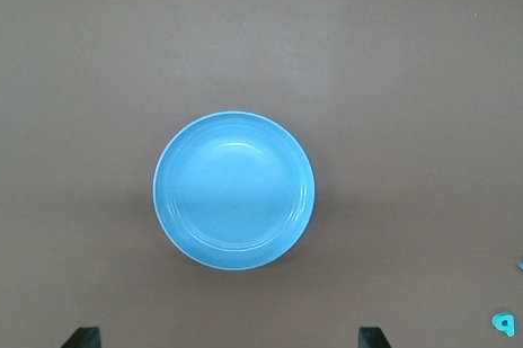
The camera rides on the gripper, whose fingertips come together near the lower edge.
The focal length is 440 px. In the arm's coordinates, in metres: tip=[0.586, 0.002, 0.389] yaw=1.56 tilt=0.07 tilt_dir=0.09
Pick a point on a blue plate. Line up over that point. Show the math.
Blue plate: at (233, 188)
Where the gripper would land: (248, 174)
Offset right in the image ≈ -0.019 m
Offset up in the image ≈ -0.017 m
Image right, in the arm's axes = (cos(yaw), sin(yaw)) = (cos(1.56), sin(1.56)) = (0.011, 1.000)
Image up, in the arm's axes = (-sin(yaw), cos(yaw)) = (-1.000, 0.011)
Move = offset right × image right + offset up × image up = -0.019 × (0.011, 1.000) + (-0.017) × (-1.000, 0.011) = (0.017, -0.019) m
Target = tip + move = (0.586, 0.002) + (0.017, -0.019) = (0.603, -0.017) m
Distance to move = √(0.017² + (-0.019)²) = 0.025 m
Lined up before the move (within 0.02 m)? 0.025 ≥ 0.02, so no
